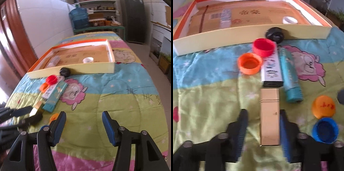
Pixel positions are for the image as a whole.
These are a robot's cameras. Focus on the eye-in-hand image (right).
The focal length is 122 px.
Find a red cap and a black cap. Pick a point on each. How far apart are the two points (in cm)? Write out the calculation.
Red cap: pixel (263, 46), depth ≈ 16.5 cm
Black cap: pixel (275, 34), depth ≈ 17.9 cm
Offset in the image plane ≈ 3.0 cm
Depth offset = 17.9 − 16.5 = 1.4 cm
Total distance = √(offset in the image plane² + depth offset²) = √(3.0² + 1.4²) = 3.3 cm
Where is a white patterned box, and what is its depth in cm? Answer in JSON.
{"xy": [271, 70], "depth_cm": 15.1}
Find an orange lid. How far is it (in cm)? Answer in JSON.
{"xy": [323, 106], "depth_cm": 12.6}
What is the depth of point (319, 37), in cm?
22.3
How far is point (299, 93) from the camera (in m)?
0.135
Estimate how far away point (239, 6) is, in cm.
28.2
